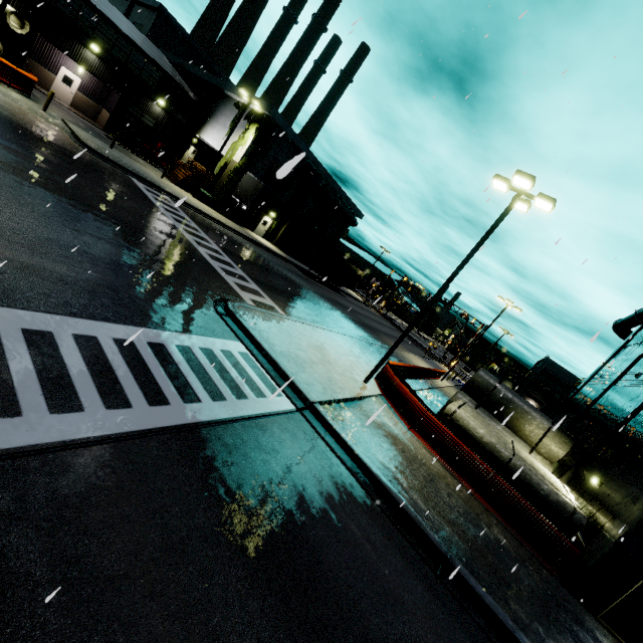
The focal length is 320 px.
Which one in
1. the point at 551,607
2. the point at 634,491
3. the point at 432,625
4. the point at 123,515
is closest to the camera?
the point at 123,515

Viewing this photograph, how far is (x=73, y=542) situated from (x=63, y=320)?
4.09 m

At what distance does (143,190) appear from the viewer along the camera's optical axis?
1967 centimetres

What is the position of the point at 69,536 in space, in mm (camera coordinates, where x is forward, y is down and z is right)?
(3340, 2228, -2614)

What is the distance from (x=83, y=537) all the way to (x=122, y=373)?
290cm

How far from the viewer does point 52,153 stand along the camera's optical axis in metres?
14.2

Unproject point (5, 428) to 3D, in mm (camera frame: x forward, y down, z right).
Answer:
(3801, 1265, -3735)

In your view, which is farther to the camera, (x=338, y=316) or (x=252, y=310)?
(x=338, y=316)

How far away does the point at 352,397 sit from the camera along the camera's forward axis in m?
11.6

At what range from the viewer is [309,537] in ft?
17.5

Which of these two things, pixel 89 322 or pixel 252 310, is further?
pixel 252 310

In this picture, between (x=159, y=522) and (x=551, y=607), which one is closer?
(x=159, y=522)

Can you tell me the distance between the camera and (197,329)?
29.5ft

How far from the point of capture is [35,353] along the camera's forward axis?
16.2 ft

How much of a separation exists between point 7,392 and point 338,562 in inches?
213

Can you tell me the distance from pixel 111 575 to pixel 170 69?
43240mm

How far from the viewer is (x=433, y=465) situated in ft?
37.5

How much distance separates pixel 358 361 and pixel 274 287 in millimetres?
7318

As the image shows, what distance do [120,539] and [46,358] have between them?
3080 mm

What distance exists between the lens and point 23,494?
3381mm

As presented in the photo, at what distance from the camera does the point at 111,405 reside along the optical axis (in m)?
5.02

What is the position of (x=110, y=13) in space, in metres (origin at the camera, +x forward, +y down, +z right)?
(27.78, -26.61, -18.27)

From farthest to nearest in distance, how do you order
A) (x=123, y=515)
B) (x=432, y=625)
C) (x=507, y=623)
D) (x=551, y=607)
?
(x=551, y=607) > (x=507, y=623) > (x=432, y=625) > (x=123, y=515)
